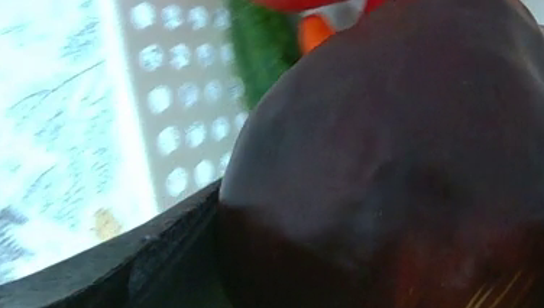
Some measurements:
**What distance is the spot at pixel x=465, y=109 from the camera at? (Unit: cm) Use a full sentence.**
Relative to the camera, the spot at pixel x=465, y=109 sits at a depth of 10 cm.

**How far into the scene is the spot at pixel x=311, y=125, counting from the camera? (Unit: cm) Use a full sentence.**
The spot at pixel x=311, y=125 has a depth from the camera of 11 cm.

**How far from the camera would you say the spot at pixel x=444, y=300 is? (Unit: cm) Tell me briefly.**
The depth of the spot at pixel x=444, y=300 is 10 cm.

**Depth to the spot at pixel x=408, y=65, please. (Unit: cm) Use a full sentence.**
From where the picture was taken, the spot at pixel x=408, y=65 is about 11 cm away.

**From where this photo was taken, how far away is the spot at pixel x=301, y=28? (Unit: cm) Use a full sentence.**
The z-distance from the camera to the spot at pixel x=301, y=28 is 24 cm.

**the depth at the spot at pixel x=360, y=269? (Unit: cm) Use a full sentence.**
As far as I can tell, the spot at pixel x=360, y=269 is 10 cm from the camera.

